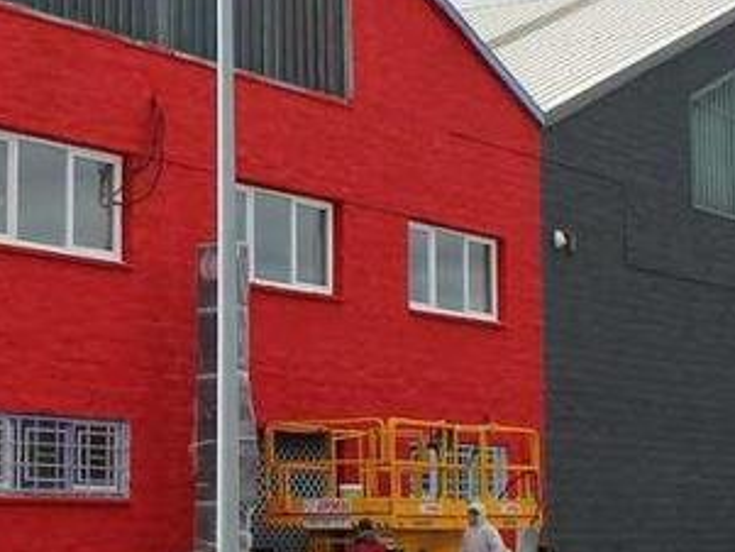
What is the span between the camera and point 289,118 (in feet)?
80.9

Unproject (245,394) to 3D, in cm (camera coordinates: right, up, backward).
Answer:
(-132, -128, -2209)

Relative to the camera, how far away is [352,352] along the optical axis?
25.5 meters

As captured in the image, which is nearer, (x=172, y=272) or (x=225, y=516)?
(x=225, y=516)

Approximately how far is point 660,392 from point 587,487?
2.93 meters

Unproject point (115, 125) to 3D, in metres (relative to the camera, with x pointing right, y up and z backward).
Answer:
(-2.71, 1.62, -21.96)

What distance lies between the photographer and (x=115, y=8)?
2218cm

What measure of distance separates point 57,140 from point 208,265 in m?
2.36

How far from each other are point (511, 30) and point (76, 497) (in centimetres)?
1989

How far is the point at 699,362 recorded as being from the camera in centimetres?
3356

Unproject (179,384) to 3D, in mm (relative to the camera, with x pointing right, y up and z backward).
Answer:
(-2079, -1200, -22601)

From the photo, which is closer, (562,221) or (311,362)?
(311,362)

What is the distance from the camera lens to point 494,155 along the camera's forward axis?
28.7 metres

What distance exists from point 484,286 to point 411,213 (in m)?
2.38

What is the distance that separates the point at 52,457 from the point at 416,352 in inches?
268

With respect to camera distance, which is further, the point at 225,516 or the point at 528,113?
the point at 528,113

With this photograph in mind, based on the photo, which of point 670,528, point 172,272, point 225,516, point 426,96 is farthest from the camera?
point 670,528

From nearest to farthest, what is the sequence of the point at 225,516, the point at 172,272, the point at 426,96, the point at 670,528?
the point at 225,516 < the point at 172,272 < the point at 426,96 < the point at 670,528

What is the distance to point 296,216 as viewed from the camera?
25.0 metres

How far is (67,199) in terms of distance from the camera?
21671 millimetres

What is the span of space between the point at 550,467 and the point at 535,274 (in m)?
2.75

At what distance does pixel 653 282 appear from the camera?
32416 millimetres

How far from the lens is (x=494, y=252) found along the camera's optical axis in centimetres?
2890
